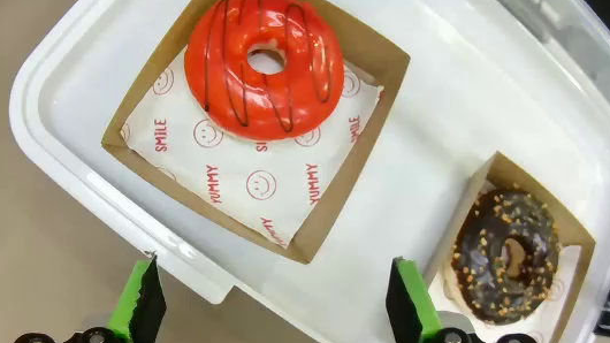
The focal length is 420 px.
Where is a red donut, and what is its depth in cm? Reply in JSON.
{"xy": [257, 105], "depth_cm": 22.0}
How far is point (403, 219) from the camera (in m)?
0.256
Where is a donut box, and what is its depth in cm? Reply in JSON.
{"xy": [500, 173], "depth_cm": 24.8}
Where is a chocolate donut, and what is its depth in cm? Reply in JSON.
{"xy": [508, 245], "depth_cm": 23.8}
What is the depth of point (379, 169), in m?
0.260
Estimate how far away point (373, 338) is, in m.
0.237
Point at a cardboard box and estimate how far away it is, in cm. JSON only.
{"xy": [379, 61], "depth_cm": 24.8}
